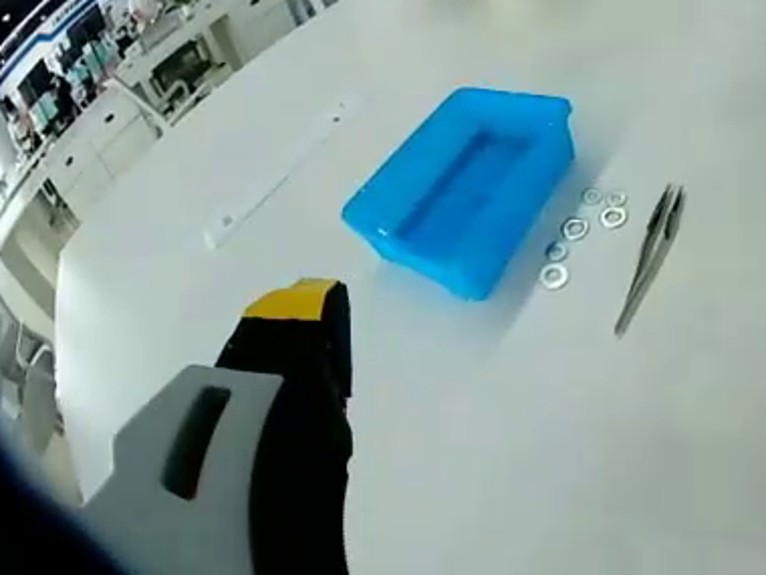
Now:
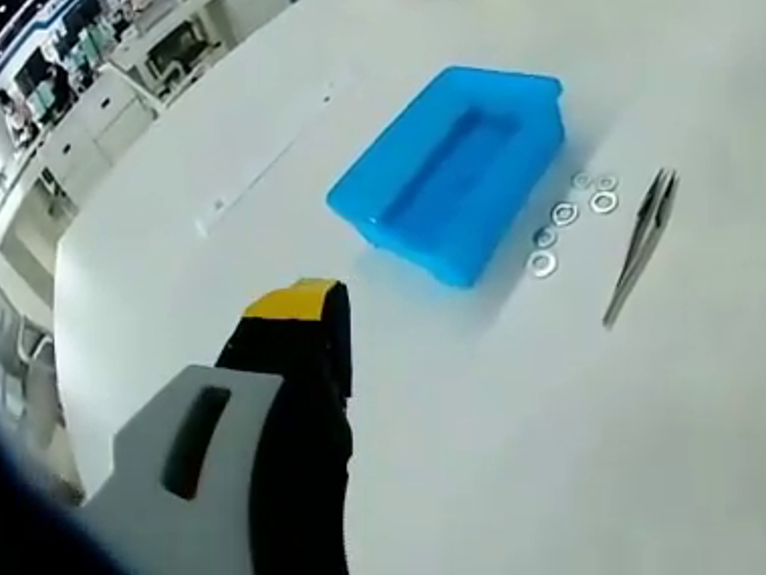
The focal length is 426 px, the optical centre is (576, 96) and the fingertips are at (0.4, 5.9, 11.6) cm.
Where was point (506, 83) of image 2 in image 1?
[517, 103]
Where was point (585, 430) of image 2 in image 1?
[596, 435]
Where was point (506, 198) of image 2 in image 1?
[518, 214]
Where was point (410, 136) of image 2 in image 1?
[422, 154]
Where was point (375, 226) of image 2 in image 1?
[389, 241]
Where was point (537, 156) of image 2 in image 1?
[547, 173]
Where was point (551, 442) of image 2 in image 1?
[562, 447]
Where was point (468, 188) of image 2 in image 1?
[481, 205]
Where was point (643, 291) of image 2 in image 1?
[652, 302]
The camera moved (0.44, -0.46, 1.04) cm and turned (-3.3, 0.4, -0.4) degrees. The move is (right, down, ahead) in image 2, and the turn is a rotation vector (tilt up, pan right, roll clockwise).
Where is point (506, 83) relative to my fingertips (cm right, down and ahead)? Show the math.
Same point in image 1: (517, 103)
Lens distortion: small
Without the rotation = (517, 103) rotated by (3.3, -0.4, 0.4) degrees = (514, 78)
Shift in x = 514 - 506 = 8 px, too small to triangulate
Depth ~ 34.4 cm
Right of the camera = (x - centre x) * depth / focal length = (506 - 576) * 34.4 / 426 = -5.7 cm
Down from the camera = (y - centre y) * depth / focal length = (83 - 96) * 34.4 / 426 = -1.0 cm
From the fingertips = (right, down, depth) - fingertips = (-5.7, -1.0, 34.4) - (0.4, 5.9, 11.6) = (-6.1, -6.9, 22.8) cm
Between the fingers? no
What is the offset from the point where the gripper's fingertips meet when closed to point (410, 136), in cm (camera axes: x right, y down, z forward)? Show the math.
Same point in image 1: (422, 154)
Lens distortion: small
Without the rotation = (422, 154) rotated by (3.3, -0.4, 0.4) degrees = (419, 128)
Shift in x = 419 - 410 = 9 px, too small to triangulate
Depth ~ 33.3 cm
Right of the camera ~ -13.8 cm
Down from the camera ~ 3.2 cm
From the fingertips = (right, down, depth) - fingertips = (-13.8, 3.2, 33.3) - (0.4, 5.9, 11.6) = (-14.2, -2.7, 21.7) cm
Between the fingers? no
